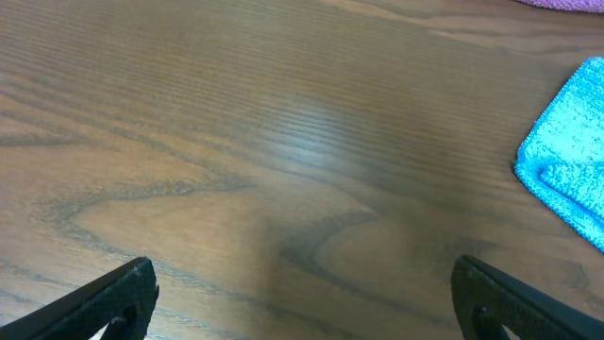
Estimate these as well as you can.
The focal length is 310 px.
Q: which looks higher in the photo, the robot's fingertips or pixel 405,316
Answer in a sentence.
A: The robot's fingertips are higher in the photo.
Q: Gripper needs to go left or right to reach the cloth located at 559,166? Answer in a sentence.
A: To reach the cloth located at 559,166, the hand has to go right.
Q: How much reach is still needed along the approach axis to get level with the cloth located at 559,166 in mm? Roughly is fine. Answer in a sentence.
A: Along where the gripper points, the separation between its tips and the cloth located at 559,166 is 119 mm.
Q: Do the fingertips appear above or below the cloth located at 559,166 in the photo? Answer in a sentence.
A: In the photo, the fingertips are below the cloth located at 559,166.
